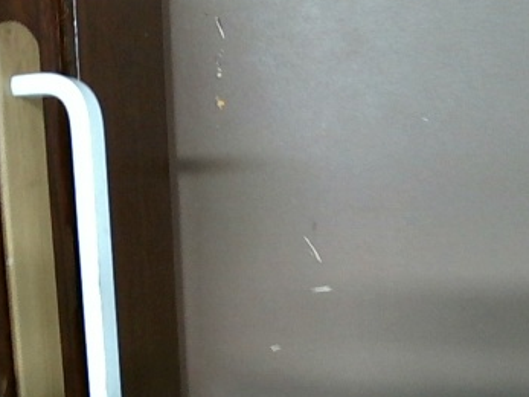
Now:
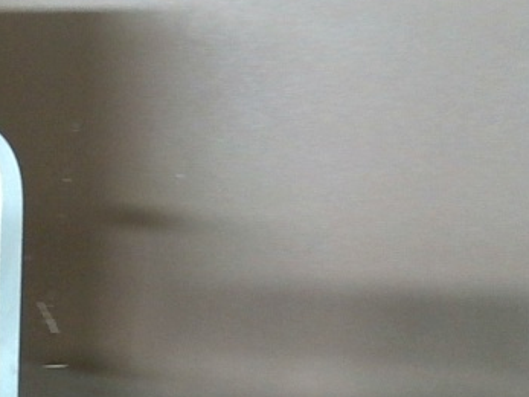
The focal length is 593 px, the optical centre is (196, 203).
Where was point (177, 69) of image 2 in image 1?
[418, 28]
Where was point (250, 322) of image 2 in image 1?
[499, 238]
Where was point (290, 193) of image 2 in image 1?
out of view
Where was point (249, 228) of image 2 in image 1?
[493, 157]
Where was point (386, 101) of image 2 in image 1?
out of view
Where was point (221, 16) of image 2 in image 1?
out of view
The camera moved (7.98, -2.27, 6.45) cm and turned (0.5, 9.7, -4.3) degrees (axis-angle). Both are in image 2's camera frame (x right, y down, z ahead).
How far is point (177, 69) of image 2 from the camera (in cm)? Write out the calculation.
In image 1: (418, 28)
Lens distortion: small
Without the rotation = (418, 28) rotated by (-0.5, -9.7, 4.3) degrees = (321, 54)
Disparity in x = 321 - 177 = 144 px
Pixels from centre = 321 - 196 = 125 px
Depth = (focal length × move right - pixels from centre × move ahead) / disparity = (593 × 7.98 - 125 × 6.45) / 144 = (4732.14 - 806.25) / 144 = 3925.89 / 144 = 27.3 cm
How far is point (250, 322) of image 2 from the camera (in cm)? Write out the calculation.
In image 1: (499, 238)
Lens distortion: small
Without the rotation = (499, 238) rotated by (-0.5, -9.7, 4.3) degrees = (378, 258)
Disparity in x = 378 - 250 = 128 px
Pixels from centre = 378 - 196 = 182 px
Depth = (focal length × move right - pixels from centre × move ahead) / disparity = (593 × 7.98 - 182 × 6.45) / 128 = (4732.14 - 1173.9) / 128 = 3558.24 / 128 = 27.8 cm
